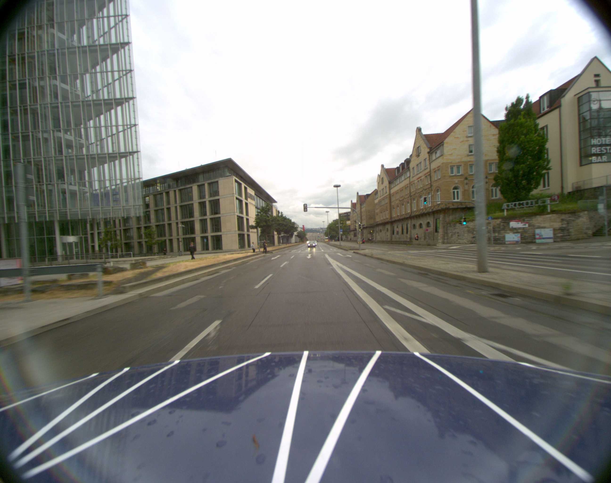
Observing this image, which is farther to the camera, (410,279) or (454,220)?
(454,220)

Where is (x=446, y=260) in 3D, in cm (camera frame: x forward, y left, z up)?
(1340, -873, -105)

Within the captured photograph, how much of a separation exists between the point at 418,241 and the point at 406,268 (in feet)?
86.9

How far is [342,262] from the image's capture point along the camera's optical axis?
14675 millimetres

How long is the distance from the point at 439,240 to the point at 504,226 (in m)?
10.5

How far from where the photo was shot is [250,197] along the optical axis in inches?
2026

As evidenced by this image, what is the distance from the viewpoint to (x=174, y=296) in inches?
280

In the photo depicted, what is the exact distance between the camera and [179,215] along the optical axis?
48.3 metres

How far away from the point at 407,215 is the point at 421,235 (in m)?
7.78

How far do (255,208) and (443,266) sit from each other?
50570 millimetres

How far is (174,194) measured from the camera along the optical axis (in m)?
50.1

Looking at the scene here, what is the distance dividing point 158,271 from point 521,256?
75.8 ft

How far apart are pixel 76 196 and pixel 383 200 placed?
64.6 metres

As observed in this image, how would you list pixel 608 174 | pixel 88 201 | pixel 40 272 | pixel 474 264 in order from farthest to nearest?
pixel 88 201 > pixel 608 174 > pixel 474 264 > pixel 40 272

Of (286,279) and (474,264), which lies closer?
(286,279)

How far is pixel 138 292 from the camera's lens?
6.91m

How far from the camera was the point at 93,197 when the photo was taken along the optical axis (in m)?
33.9

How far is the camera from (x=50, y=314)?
16.9ft

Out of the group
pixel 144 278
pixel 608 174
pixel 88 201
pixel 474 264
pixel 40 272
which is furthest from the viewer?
pixel 88 201

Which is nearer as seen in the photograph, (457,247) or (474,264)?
(474,264)

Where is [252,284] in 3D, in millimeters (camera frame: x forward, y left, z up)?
(8462, 2140, -1607)

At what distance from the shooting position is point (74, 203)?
109 feet

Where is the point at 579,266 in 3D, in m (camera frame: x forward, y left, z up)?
(10.04, -12.76, -1.05)
